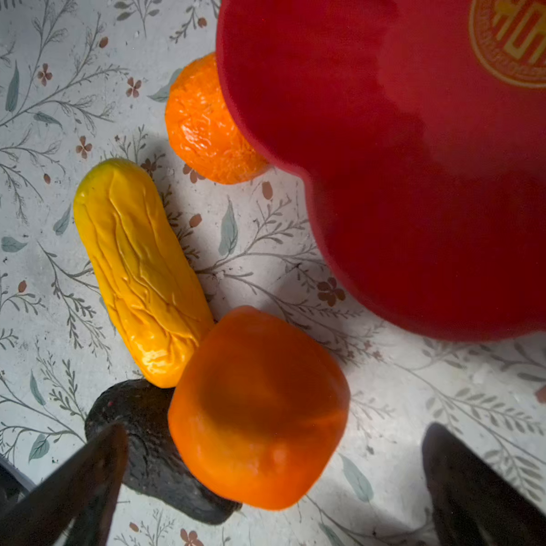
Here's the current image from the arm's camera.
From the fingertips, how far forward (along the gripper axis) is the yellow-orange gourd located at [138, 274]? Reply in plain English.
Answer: The remaining forward travel before the fingers are even with the yellow-orange gourd located at [138, 274] is 7.6 cm.
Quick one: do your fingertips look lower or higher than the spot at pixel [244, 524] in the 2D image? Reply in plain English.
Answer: In the 2D image, the fingertips appear higher than the spot at pixel [244, 524].
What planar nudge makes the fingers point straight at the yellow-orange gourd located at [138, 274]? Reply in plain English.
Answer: Centering the claw on the yellow-orange gourd located at [138, 274] means moving it 6.8 cm left and 1.4 cm up.
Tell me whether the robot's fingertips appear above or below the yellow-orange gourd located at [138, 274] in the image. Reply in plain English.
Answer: The robot's fingertips appear below the yellow-orange gourd located at [138, 274] in the image.
